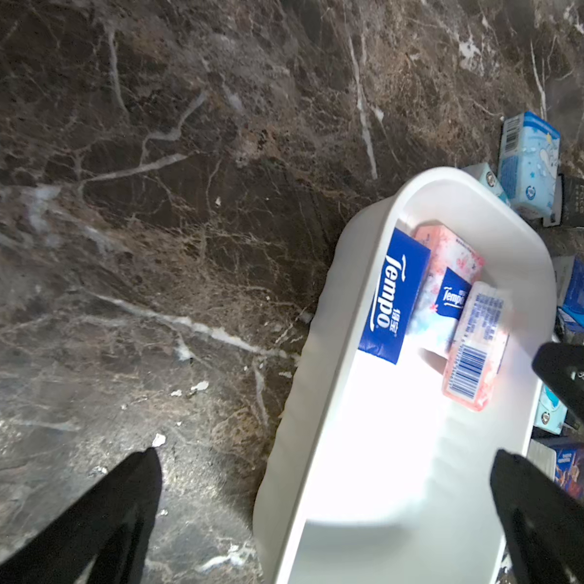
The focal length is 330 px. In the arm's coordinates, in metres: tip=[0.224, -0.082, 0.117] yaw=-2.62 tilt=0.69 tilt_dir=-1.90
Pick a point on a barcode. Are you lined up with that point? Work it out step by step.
Barcode: at (469, 363)
Going straight down, the gripper lands at: (236, 374)
Offset right in the picture ≈ 0.139 m
Offset up in the picture ≈ -0.004 m
Picture right, in the arm's axes = (cos(yaw), sin(yaw)) = (cos(-2.62), sin(-2.62)) = (-0.867, -0.498)
Picture up, in the arm's axes = (-sin(yaw), cos(yaw)) = (0.498, -0.867)
Move = offset right × picture right + offset up × picture up = 0.139 × (-0.867, -0.498) + (-0.004) × (0.498, -0.867) = (-0.123, -0.066) m
New position = tip + move = (0.224, -0.082) + (-0.123, -0.066) = (0.101, -0.148) m
Length of the move = √((-0.123)² + (-0.066)²) = 0.140 m
Lined up (within 0.02 m)? 0.140 ≥ 0.02, so no
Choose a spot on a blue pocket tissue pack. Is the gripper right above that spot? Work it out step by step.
Blue pocket tissue pack: at (580, 290)
Going straight down, the gripper lands at: (236, 374)
Offset right in the picture ≈ 0.325 m
Offset up in the picture ≈ 0.034 m
Picture right, in the arm's axes = (cos(yaw), sin(yaw)) = (cos(-2.62), sin(-2.62)) = (-0.867, -0.498)
Picture up, in the arm's axes = (-sin(yaw), cos(yaw)) = (0.498, -0.867)
Move = offset right × picture right + offset up × picture up = 0.325 × (-0.867, -0.498) + 0.034 × (0.498, -0.867) = (-0.265, -0.191) m
New position = tip + move = (0.224, -0.082) + (-0.265, -0.191) = (-0.041, -0.273) m
Length of the move = √((-0.265)² + (-0.191)²) = 0.327 m
Lined up (within 0.02 m)? 0.327 ≥ 0.02, so no
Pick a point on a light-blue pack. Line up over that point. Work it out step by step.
Light-blue pack: at (528, 165)
Going straight down, the gripper lands at: (236, 374)
Offset right in the picture ≈ 0.233 m
Offset up in the picture ≈ 0.135 m
Picture right, in the arm's axes = (cos(yaw), sin(yaw)) = (cos(-2.62), sin(-2.62)) = (-0.867, -0.498)
Picture up, in the arm's axes = (-sin(yaw), cos(yaw)) = (0.498, -0.867)
Move = offset right × picture right + offset up × picture up = 0.233 × (-0.867, -0.498) + 0.135 × (0.498, -0.867) = (-0.135, -0.233) m
New position = tip + move = (0.224, -0.082) + (-0.135, -0.233) = (0.089, -0.315) m
Length of the move = √((-0.135)² + (-0.233)²) = 0.269 m
Lined up before moving (within 0.02 m)? 0.269 ≥ 0.02, so no
